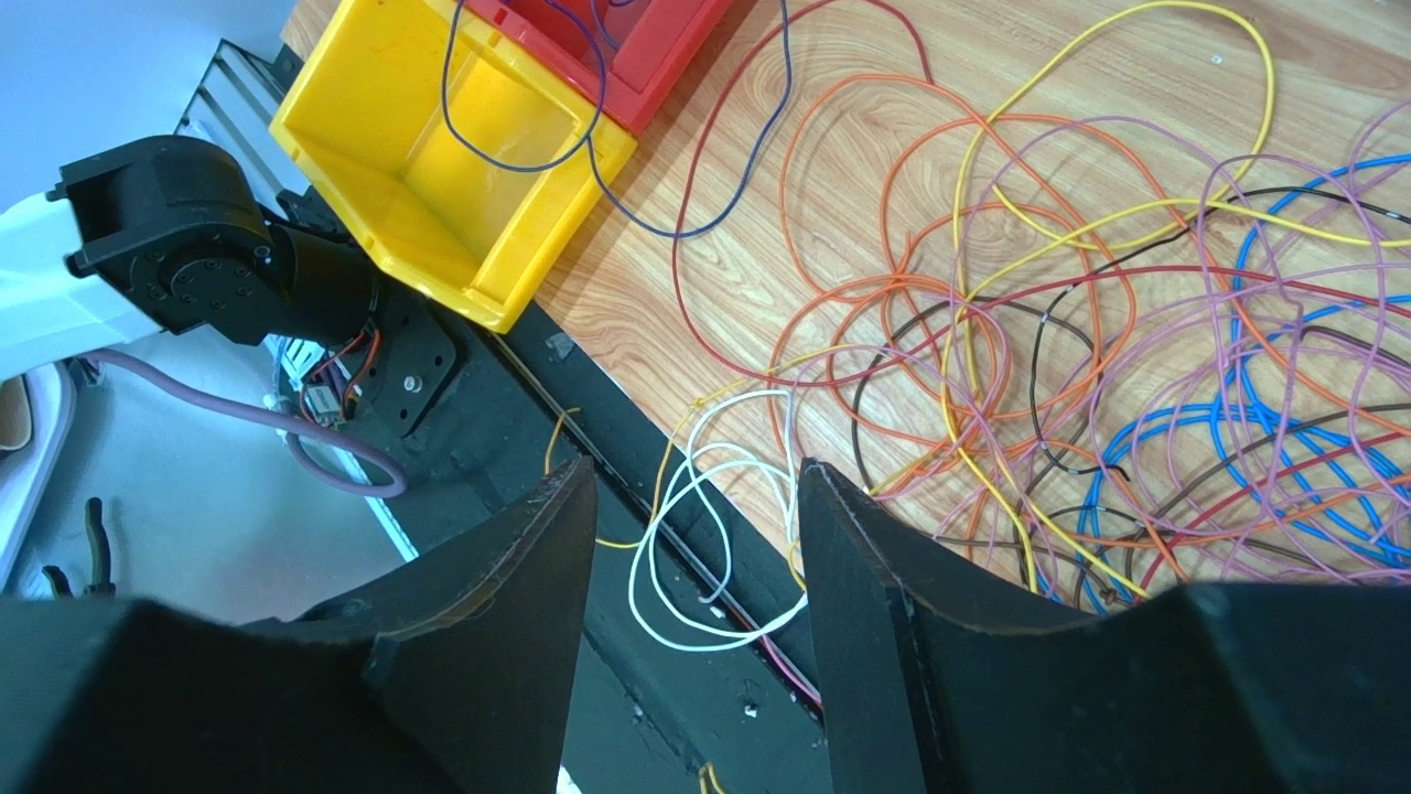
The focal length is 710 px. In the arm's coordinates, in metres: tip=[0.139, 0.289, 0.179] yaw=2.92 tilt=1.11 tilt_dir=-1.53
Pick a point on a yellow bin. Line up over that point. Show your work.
Yellow bin: at (463, 224)
Going straight down, the gripper lands at: (881, 491)
Offset right in the image ≈ -0.239 m
Offset up in the image ≈ 0.160 m
Image right, in the arm's axes = (cos(yaw), sin(yaw)) = (cos(2.92), sin(2.92)) = (-0.976, 0.220)
Image up, in the arm's axes = (-sin(yaw), cos(yaw)) = (-0.220, -0.976)
Move = offset right * image right + offset up * image up = -0.239 * (-0.976, 0.220) + 0.160 * (-0.220, -0.976) = (0.198, -0.209) m
Goal = tip + move = (0.139, 0.289) + (0.198, -0.209) = (0.337, 0.080) m
Distance to move = sqrt(0.198^2 + (-0.209)^2) = 0.288 m
Lined up before the move (within 0.02 m)? 0.288 >= 0.02, so no
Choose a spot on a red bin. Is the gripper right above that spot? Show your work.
Red bin: at (639, 84)
Going straight down, the gripper lands at: (881, 491)
Offset right in the image ≈ -0.094 m
Offset up in the image ≈ 0.188 m
Image right, in the arm's axes = (cos(yaw), sin(yaw)) = (cos(2.92), sin(2.92)) = (-0.976, 0.220)
Image up, in the arm's axes = (-sin(yaw), cos(yaw)) = (-0.220, -0.976)
Move = offset right * image right + offset up * image up = -0.094 * (-0.976, 0.220) + 0.188 * (-0.220, -0.976) = (0.050, -0.204) m
Goal = tip + move = (0.139, 0.289) + (0.050, -0.204) = (0.189, 0.085) m
Distance to move = sqrt(0.050^2 + (-0.204)^2) = 0.210 m
Lined up (within 0.02 m)? 0.210 >= 0.02, so no
